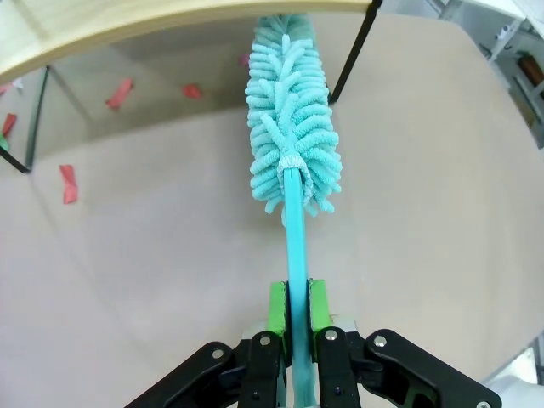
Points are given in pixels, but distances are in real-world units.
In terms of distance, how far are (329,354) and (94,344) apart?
0.269m

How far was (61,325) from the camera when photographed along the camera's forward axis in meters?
0.251

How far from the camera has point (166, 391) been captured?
80 millimetres

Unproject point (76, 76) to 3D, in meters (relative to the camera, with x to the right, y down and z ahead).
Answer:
(-0.287, -0.191, 0.351)

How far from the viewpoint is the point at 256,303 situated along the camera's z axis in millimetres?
288

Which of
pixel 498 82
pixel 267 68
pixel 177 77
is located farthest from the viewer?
pixel 498 82

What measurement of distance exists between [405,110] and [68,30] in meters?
0.409

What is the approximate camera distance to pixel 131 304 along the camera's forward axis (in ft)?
0.887

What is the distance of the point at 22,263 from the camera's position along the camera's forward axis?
26.3 centimetres

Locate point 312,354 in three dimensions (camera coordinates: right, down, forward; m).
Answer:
(0.016, 0.062, 0.122)

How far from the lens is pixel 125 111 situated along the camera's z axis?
339mm

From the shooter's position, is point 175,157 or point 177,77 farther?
point 177,77

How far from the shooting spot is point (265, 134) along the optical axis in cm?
17.7

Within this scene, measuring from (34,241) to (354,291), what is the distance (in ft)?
1.176

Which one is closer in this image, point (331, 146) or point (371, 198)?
point (331, 146)

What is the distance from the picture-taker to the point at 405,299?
0.305m

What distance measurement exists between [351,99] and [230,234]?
23.6cm

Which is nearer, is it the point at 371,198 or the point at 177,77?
the point at 371,198

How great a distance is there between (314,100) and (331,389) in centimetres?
15.8

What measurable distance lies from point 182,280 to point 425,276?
26.1 centimetres

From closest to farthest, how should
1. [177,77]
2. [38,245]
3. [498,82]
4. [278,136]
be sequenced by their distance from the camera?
1. [278,136]
2. [38,245]
3. [177,77]
4. [498,82]

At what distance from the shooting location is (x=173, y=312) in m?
0.274

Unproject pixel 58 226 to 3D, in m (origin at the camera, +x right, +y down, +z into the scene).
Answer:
(-0.242, 0.019, 0.284)
